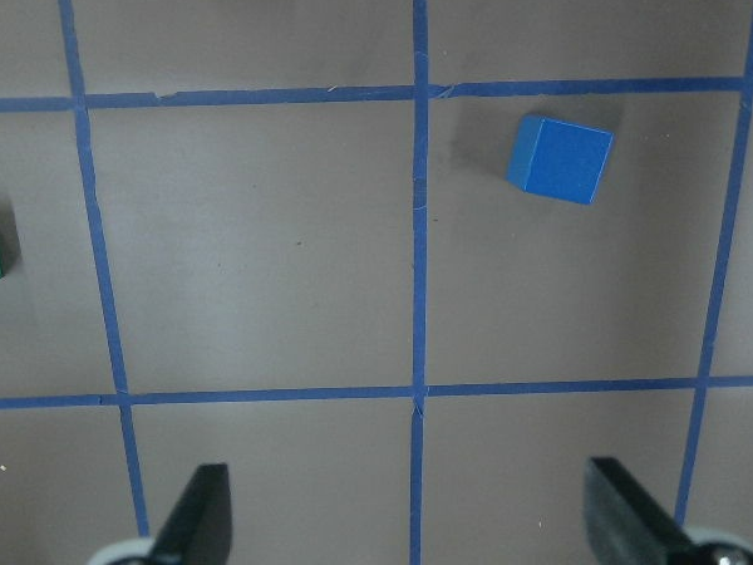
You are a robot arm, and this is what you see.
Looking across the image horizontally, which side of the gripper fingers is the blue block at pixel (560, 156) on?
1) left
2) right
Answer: 2
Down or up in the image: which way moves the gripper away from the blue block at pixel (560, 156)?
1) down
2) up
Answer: 1
